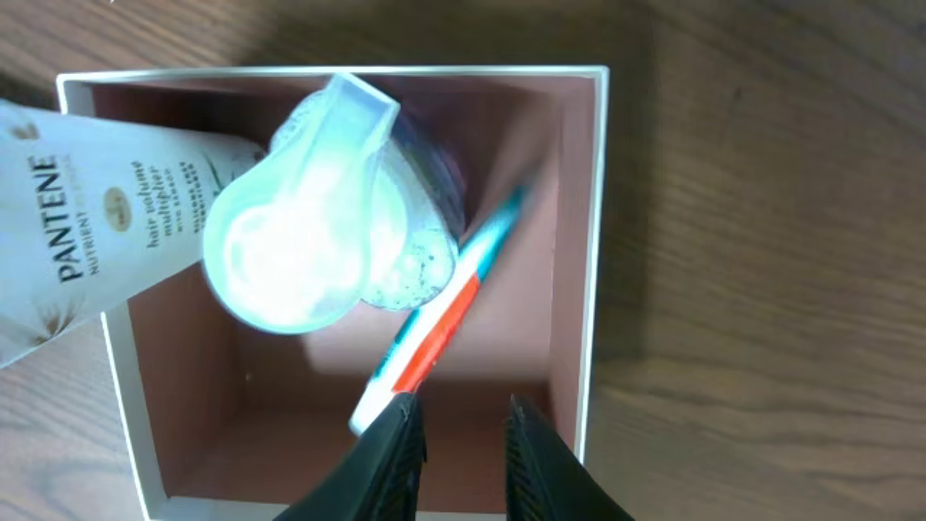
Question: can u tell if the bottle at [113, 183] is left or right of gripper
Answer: left

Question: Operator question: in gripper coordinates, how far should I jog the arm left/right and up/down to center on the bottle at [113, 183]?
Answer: left by 105 millimetres / up by 33 millimetres

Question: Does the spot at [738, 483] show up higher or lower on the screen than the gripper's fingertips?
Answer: lower

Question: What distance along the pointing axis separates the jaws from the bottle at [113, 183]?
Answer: approximately 65 millimetres

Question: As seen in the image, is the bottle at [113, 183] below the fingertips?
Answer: no

